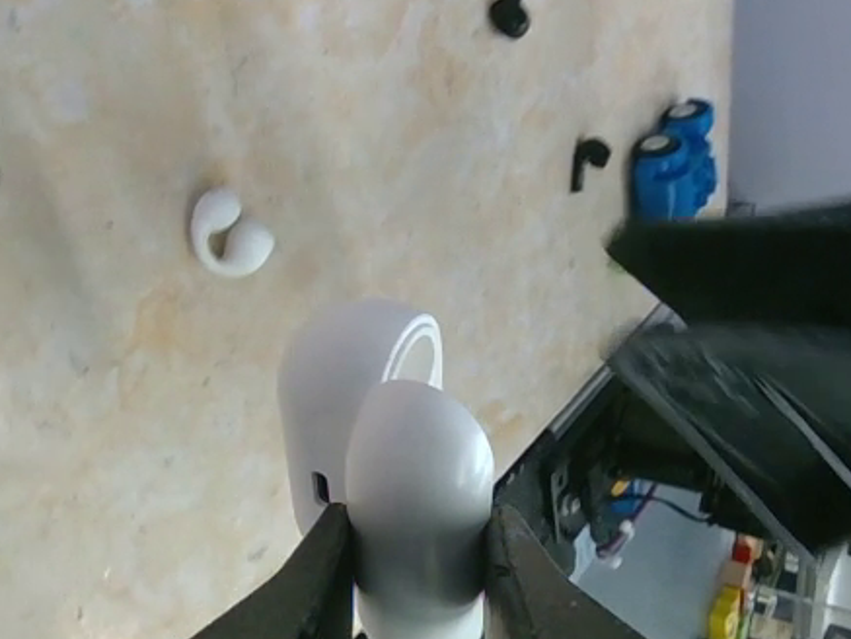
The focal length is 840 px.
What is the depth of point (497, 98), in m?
0.384
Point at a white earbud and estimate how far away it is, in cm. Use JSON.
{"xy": [217, 215], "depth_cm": 25.6}
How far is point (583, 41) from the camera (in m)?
0.441
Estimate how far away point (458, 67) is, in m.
0.354
